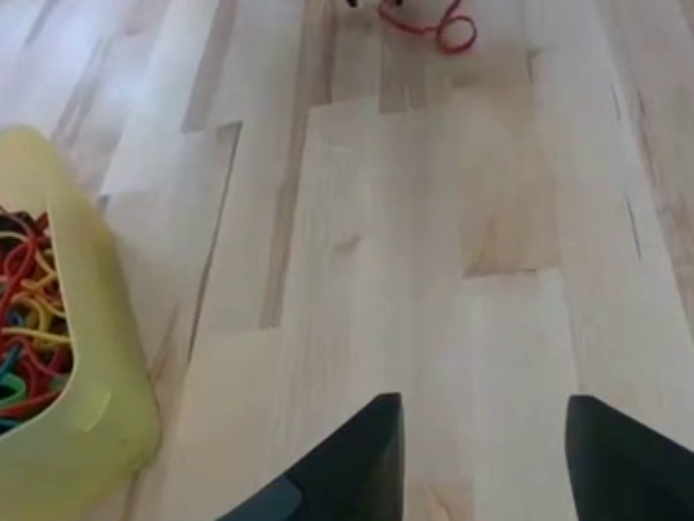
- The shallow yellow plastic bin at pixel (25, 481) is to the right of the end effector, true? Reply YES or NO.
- NO
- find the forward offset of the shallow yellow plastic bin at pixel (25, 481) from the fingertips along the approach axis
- About 95 mm
